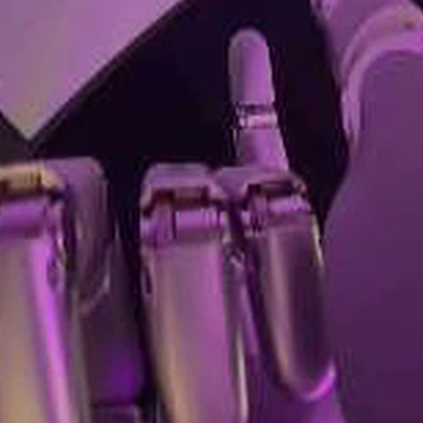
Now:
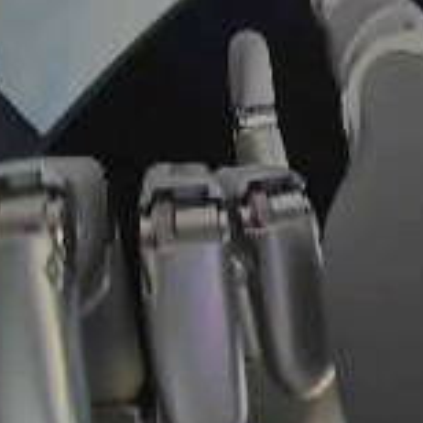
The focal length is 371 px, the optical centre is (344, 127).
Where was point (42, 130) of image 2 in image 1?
[27, 134]
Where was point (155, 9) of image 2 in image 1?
[136, 25]
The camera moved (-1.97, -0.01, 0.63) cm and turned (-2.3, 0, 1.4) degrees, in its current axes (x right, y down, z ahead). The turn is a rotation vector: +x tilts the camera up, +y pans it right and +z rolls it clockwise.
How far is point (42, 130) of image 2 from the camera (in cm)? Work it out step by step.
Match in image 1: (27, 134)
Lens distortion: too large to triangulate
Depth by eye ≈ 17.3 cm
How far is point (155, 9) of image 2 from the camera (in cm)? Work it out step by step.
Match in image 1: (136, 25)
Lens distortion: too large to triangulate
Depth by eye ≈ 20.8 cm
